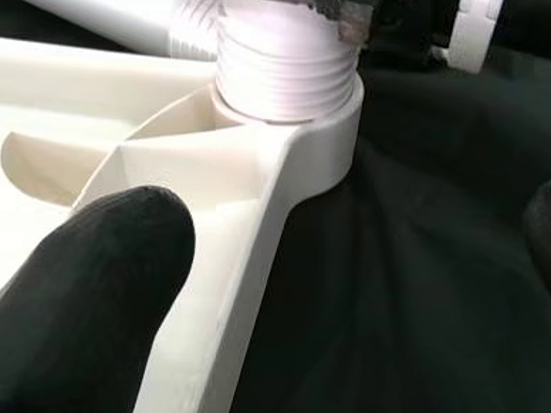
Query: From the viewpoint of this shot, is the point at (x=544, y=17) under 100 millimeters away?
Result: no
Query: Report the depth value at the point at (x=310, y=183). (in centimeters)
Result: 22 centimeters, roughly.
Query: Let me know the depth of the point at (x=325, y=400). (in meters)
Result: Approximately 0.17 meters.
